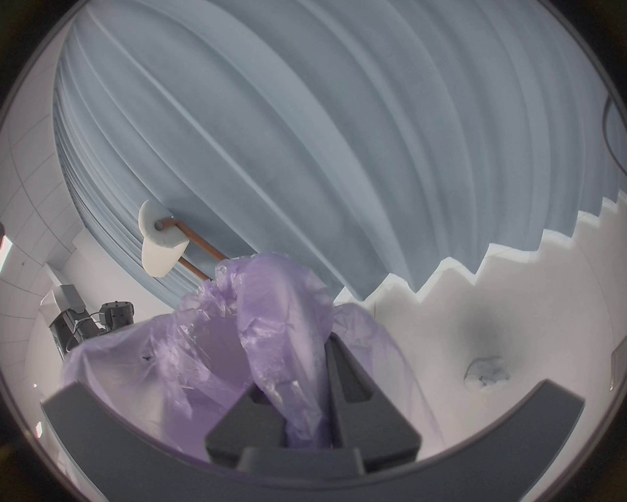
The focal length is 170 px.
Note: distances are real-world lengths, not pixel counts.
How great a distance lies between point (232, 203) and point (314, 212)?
0.247 m

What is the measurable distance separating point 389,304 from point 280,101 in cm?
67.0

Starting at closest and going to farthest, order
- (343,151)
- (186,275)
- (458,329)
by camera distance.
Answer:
(343,151) < (458,329) < (186,275)

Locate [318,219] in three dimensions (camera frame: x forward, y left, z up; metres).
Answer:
(0.436, -0.014, 0.083)

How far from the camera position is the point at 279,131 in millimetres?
334

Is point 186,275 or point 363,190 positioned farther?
point 186,275

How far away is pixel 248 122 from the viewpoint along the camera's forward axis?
307 millimetres

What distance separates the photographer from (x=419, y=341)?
1.351 ft

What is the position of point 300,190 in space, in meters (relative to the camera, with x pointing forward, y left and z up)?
(0.396, 0.031, 0.148)

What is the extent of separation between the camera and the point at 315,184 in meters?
0.402

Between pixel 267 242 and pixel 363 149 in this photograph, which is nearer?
pixel 363 149

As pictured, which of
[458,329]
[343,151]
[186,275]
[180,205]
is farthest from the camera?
[186,275]

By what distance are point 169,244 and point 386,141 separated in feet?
1.876

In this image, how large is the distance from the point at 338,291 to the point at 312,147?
54.9 cm

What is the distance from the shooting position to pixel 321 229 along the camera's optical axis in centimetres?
44.8

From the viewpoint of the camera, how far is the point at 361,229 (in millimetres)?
488

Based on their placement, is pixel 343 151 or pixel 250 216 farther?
pixel 250 216

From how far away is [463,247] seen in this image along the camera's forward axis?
0.385m

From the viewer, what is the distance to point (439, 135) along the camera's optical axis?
22.9 cm

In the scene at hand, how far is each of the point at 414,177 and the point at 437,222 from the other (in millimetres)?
155

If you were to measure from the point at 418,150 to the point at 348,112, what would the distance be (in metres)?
0.178

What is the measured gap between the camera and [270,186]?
0.372 metres

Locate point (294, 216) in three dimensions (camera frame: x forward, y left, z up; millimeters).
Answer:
(414, 46, 86)
